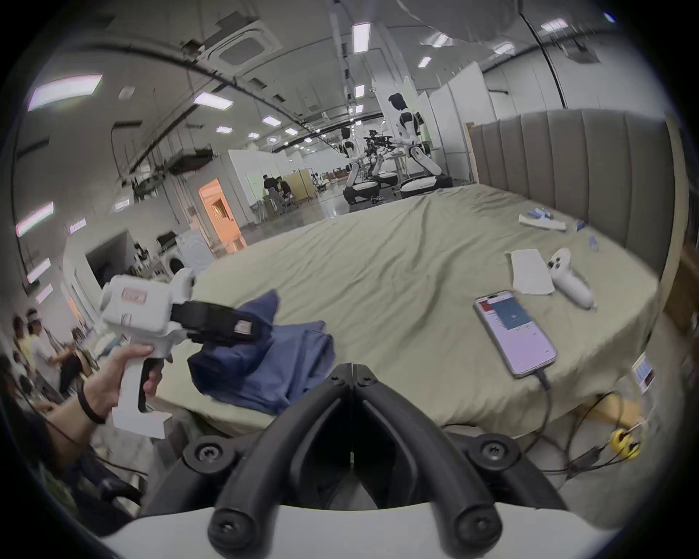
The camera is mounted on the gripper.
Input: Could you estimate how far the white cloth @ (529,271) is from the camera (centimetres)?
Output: It's about 29 centimetres away.
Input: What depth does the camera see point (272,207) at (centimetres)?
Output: About 705 centimetres.
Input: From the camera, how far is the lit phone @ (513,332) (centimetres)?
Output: It's roughly 22 centimetres from the lens.
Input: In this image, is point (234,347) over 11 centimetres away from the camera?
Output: yep
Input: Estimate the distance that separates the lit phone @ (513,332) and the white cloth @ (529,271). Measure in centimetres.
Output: It's about 16 centimetres.
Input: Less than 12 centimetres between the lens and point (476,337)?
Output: nope
